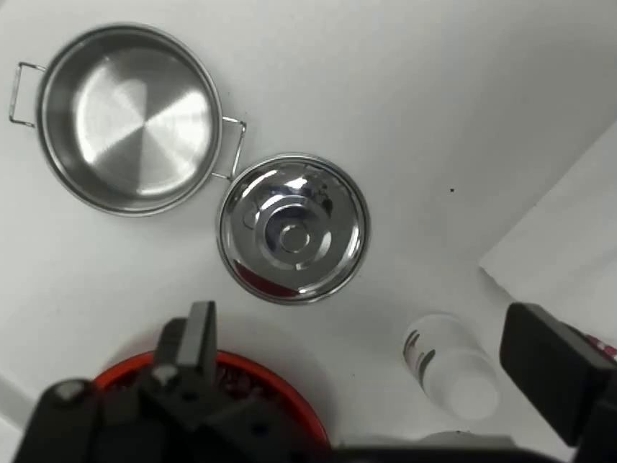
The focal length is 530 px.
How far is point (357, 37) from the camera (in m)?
0.303
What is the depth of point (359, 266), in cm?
33.0
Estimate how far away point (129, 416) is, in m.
0.109
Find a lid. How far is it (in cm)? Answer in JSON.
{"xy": [294, 214], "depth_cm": 32.4}
